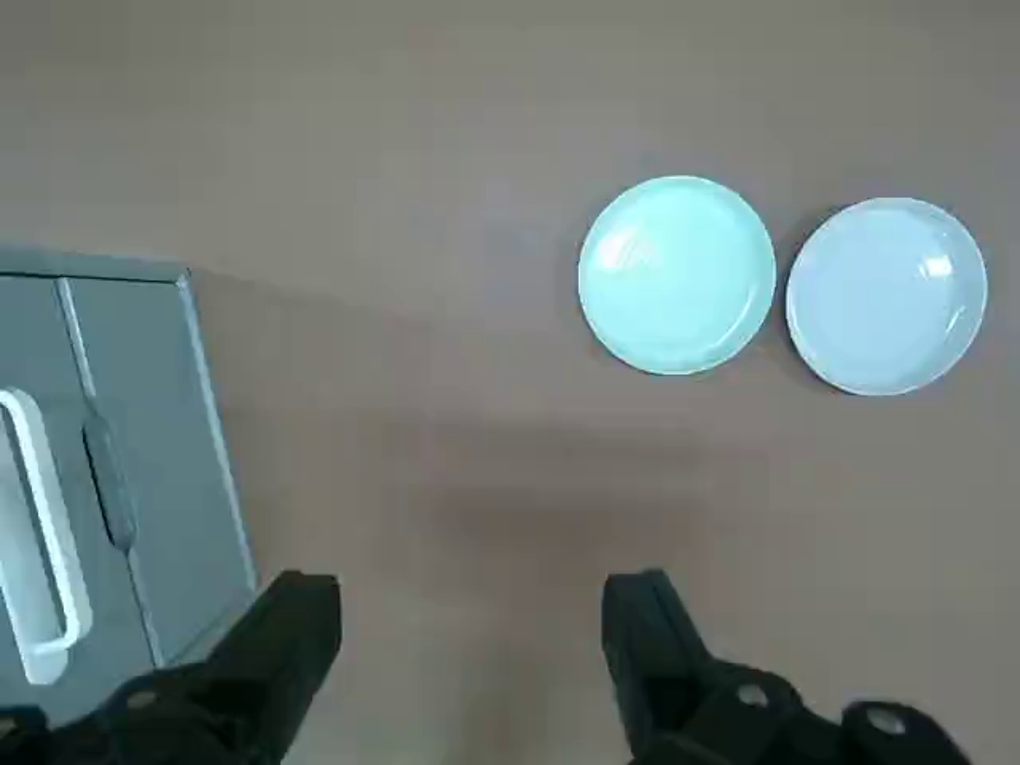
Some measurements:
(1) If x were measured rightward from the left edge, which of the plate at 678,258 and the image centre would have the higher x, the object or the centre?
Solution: The object.
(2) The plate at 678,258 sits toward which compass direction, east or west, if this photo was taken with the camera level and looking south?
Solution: West.
